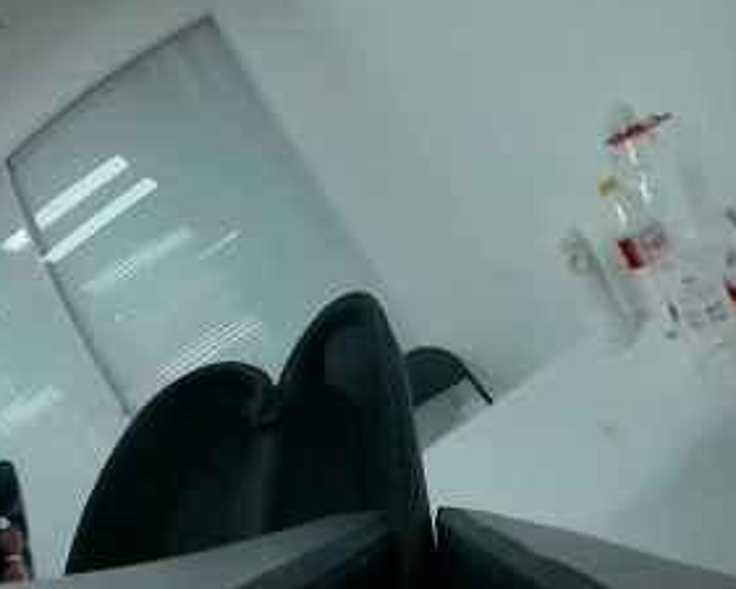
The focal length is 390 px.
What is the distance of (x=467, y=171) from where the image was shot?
87.4cm

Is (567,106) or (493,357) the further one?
(493,357)

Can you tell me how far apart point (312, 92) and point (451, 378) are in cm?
119.7

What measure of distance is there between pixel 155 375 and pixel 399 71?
1.349 metres

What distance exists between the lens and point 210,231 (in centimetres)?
147.6

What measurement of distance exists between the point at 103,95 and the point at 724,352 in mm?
2103

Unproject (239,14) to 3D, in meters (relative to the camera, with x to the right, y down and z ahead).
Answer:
(-0.560, -1.165, 1.471)

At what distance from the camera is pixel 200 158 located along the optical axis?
148.1cm

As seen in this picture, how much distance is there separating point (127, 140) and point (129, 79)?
278 millimetres

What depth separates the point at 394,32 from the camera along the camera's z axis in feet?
2.652

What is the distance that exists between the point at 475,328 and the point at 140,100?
1.636 metres

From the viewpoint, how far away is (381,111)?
120.0 centimetres

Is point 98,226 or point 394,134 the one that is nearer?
point 394,134

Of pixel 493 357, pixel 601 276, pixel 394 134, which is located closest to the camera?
pixel 601 276

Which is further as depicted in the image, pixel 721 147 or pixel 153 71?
pixel 153 71

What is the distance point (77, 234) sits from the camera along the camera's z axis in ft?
4.790

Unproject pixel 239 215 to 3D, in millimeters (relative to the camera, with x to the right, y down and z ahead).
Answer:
(-485, -296, 1480)

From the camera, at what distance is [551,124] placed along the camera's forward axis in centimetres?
52.2

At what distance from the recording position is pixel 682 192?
348 millimetres

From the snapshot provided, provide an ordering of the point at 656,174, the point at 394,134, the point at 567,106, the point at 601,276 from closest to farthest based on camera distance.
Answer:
the point at 656,174
the point at 567,106
the point at 601,276
the point at 394,134

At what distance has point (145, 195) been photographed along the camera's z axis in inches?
57.95

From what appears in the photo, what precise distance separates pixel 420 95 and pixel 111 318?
4.532ft

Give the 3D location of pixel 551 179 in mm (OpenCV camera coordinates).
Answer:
(296, -193, 596)
